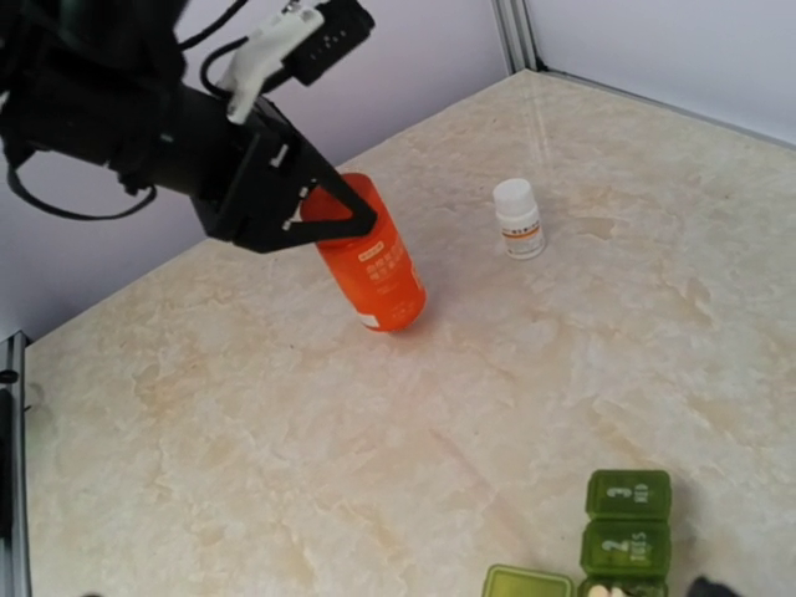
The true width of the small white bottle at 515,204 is 3 cm.
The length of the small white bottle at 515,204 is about 6 cm.
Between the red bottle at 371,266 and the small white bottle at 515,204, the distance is 13 cm.
